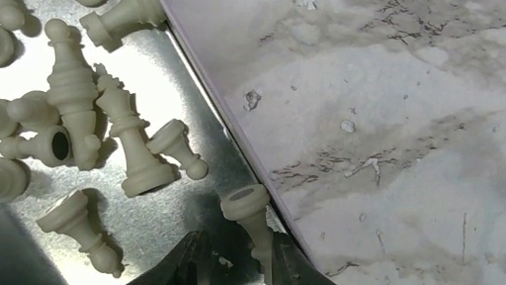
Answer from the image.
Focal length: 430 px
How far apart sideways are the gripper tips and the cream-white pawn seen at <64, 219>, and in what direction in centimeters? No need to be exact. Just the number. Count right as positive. -6
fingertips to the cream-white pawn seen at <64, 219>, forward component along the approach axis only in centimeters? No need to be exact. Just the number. 1
